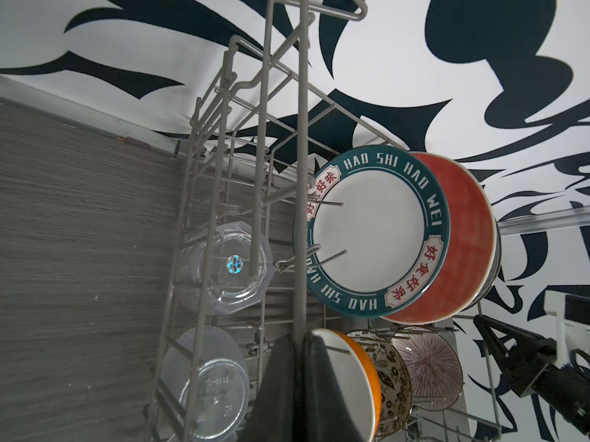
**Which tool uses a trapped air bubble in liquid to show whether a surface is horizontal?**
A spirit level

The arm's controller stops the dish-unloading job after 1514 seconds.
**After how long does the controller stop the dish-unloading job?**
It stops the job after 1514 seconds.

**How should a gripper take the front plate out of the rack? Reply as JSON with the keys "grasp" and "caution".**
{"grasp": "pinch the exposed rim gently", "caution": "lift it clear of the wire prongs without knocking the other dishes"}

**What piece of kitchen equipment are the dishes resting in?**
The dishes are resting in a wire dish rack.

**The point at 432,364 and the spot at 356,204: distance? Roughly is fine.**
distance from the point at 432,364 to the spot at 356,204 is roughly 12 inches

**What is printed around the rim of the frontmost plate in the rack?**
Its rim has a teal band with white Latin lettering, plus red Chinese characters on pale panels.

